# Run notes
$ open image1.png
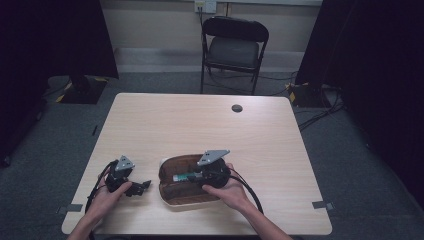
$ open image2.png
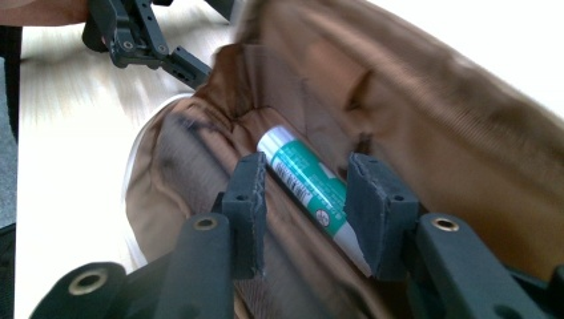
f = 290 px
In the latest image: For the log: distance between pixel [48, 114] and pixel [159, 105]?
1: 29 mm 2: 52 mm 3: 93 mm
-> 3
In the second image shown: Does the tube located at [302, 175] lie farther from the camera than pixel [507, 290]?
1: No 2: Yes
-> 2
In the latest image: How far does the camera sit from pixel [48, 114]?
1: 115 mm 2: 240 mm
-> 2
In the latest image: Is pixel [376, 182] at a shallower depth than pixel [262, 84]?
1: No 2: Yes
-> 2
